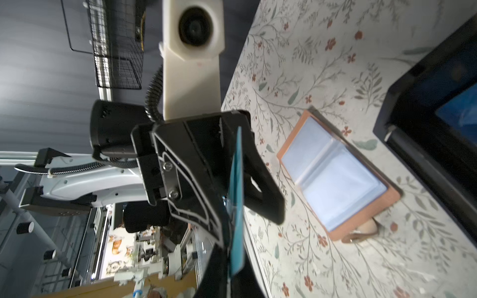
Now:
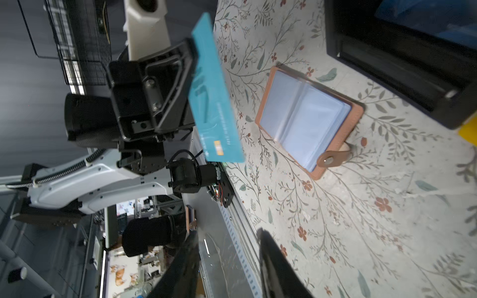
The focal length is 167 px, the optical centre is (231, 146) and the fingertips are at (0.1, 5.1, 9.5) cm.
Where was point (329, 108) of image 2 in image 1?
[361, 180]
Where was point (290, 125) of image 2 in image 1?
[315, 176]
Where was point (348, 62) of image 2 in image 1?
[393, 150]
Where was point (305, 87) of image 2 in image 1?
[339, 147]
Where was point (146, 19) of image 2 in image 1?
[193, 61]
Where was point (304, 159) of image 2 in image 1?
[324, 215]
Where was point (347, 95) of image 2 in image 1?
[385, 174]
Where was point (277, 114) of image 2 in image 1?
[302, 159]
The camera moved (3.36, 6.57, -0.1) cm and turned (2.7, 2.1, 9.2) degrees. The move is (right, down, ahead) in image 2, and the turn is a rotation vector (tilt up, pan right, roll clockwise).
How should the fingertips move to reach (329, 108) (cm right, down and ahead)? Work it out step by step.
Same point in image 1: (361, 180)
Lens distortion: small, but non-square pixels can throw off triangulation
Estimated depth ≈ 21.0 cm
Right of the camera ≈ 12.3 cm
Down from the camera ≈ -4.4 cm
Offset = (right, down, depth) − fingertips = (12.3, -4.4, 21.0) − (0.1, 5.1, 9.5) = (12.2, -9.5, 11.5) cm
Between the fingers? no
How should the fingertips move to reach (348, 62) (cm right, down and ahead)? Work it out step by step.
Same point in image 1: (393, 150)
Lens distortion: small
Corrected for the turn = (393, 150) rotated by (-2.7, -2.1, -9.2) degrees = (381, 133)
Shift in y = 133 − 62 = 71 px
Pixels from centre = 133 − 146 = -13 px
Depth = (focal length × move down − pixels from centre × move ahead) / shift = (167 × 6.57 − (-13) × (-0.1)) / 71 = (1097.19 − 1.3) / 71 = 1095.89 / 71 = 15.4 cm
Right of the camera ≈ 10.9 cm
Down from the camera ≈ -7.2 cm
Offset = (right, down, depth) − fingertips = (10.9, -7.2, 15.4) − (0.1, 5.1, 9.5) = (10.8, -12.3, 5.9) cm
Between the fingers? no
